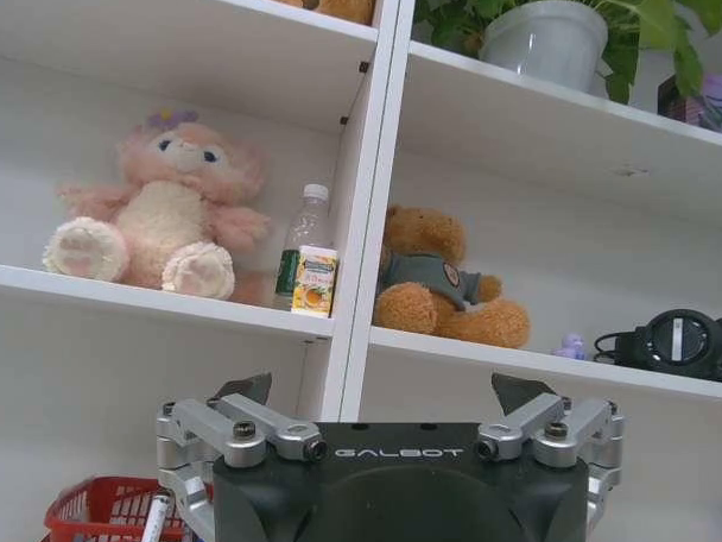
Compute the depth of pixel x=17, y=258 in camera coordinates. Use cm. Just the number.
63.7
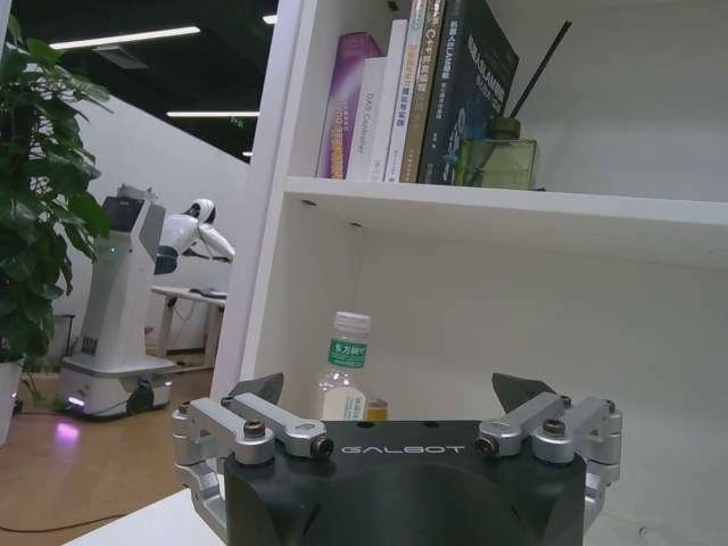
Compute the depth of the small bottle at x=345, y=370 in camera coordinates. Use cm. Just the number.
48.3
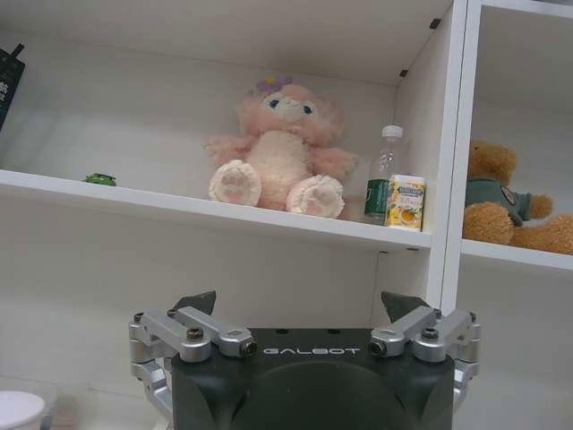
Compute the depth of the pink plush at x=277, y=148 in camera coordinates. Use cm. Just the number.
56.0
